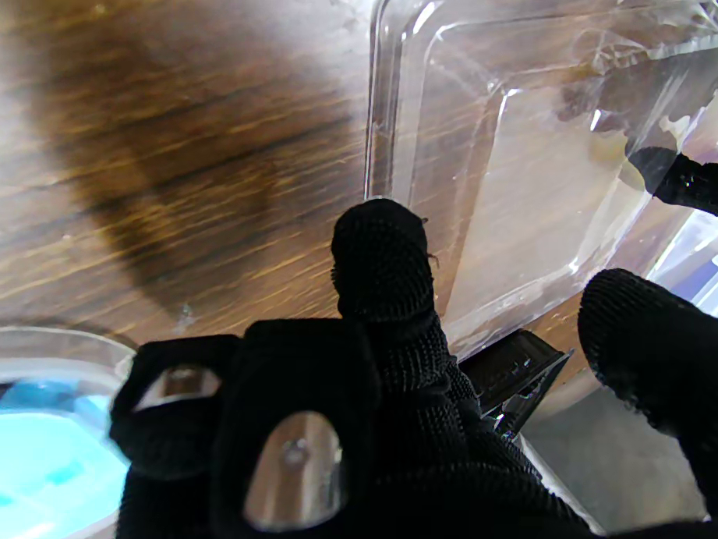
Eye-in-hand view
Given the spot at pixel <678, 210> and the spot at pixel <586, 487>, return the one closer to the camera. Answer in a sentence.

The spot at pixel <678, 210> is closer to the camera.

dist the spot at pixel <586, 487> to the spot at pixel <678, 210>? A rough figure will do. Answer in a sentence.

It comes to 38 cm.

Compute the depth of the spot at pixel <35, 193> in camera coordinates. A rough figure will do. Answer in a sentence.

It's about 8 cm away.

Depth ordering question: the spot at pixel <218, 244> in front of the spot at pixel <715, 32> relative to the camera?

Yes.

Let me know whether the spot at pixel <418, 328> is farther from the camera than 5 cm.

Yes.

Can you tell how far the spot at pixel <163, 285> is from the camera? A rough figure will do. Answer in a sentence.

The depth is 11 cm.

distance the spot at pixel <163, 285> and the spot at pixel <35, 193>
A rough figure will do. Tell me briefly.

Roughly 4 cm.

